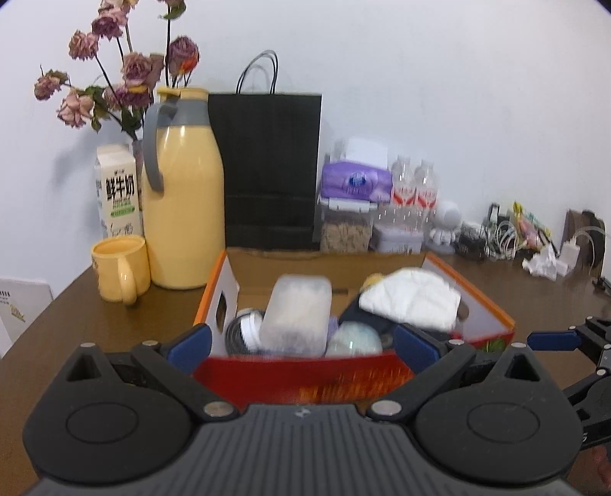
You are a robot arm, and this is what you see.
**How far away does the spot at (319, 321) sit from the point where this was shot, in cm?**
About 27.7 cm

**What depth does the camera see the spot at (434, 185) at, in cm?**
About 65.4 cm

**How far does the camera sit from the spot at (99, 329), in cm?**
About 29.9 cm

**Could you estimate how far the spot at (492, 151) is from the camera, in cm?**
About 67.4 cm

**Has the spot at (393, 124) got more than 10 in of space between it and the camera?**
Yes

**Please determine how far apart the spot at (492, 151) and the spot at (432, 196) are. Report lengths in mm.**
About 283 mm

